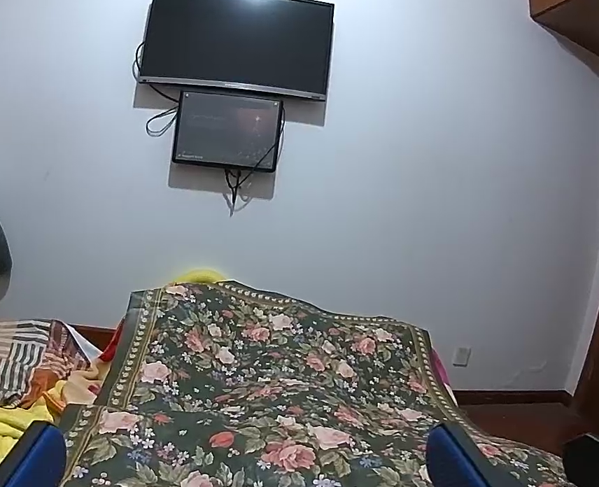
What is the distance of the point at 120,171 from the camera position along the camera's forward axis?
159.7cm

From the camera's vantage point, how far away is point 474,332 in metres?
1.958

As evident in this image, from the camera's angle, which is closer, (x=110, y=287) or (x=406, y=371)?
(x=406, y=371)

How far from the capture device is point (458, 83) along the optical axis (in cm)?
178.2

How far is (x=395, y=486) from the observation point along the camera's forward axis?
0.399 meters

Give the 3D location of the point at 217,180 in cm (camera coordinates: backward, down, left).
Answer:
(-166.8, -25.1, 31.6)

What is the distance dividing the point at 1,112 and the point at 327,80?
137.2 cm

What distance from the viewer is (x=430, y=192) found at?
5.971 ft

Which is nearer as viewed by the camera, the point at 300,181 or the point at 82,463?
the point at 82,463

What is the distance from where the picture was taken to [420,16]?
171.9cm

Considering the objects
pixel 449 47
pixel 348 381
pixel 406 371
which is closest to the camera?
pixel 348 381

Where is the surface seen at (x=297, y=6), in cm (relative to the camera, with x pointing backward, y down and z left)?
(-156.8, -97.0, -2.1)

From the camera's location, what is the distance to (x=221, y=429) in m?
0.456

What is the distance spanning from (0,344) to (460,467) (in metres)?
1.206

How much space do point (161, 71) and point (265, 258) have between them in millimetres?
859

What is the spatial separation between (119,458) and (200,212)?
1357mm

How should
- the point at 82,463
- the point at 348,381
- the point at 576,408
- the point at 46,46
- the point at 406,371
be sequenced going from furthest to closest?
the point at 576,408 > the point at 46,46 > the point at 406,371 > the point at 348,381 > the point at 82,463

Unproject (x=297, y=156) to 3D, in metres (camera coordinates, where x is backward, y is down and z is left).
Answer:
(-1.707, -0.350, 0.002)

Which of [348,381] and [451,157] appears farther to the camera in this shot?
[451,157]

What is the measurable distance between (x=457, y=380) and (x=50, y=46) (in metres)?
2.446

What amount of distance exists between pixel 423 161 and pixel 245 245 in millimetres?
843

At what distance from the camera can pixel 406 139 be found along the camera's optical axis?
69.84 inches

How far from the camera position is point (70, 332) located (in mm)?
1027
